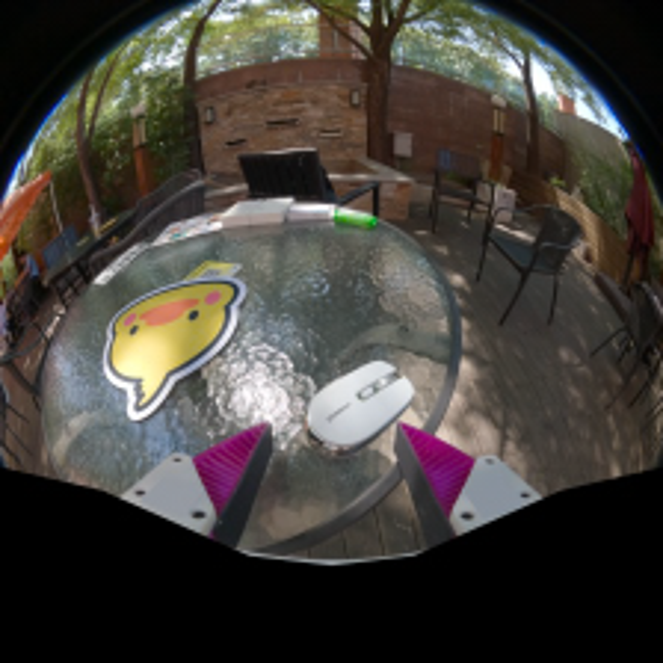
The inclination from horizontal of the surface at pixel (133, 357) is 0°.
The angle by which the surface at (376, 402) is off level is 10°.
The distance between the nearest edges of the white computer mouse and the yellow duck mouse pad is 5 in.
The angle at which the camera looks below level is 44°.
